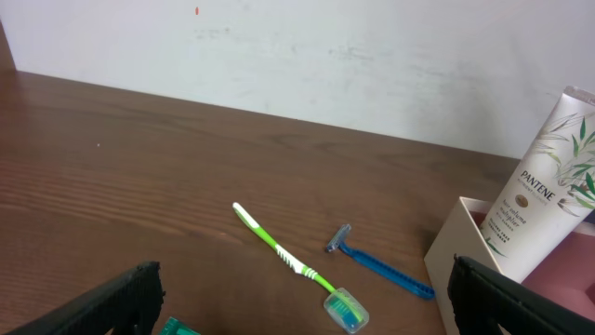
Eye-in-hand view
If someone meant to list the blue razor located at column 383, row 269 and the white tube located at column 544, row 204 from left to right but mistakenly went right to left, which would they name first, the white tube located at column 544, row 204 or the blue razor located at column 383, row 269?

the white tube

To bring the white tube located at column 544, row 204 and the gripper together by moving only the gripper, which way should it go in the camera view: left or right?

right

Is the blue razor located at column 383, row 269 in the direction the gripper goes when it moves right in the camera image?

yes

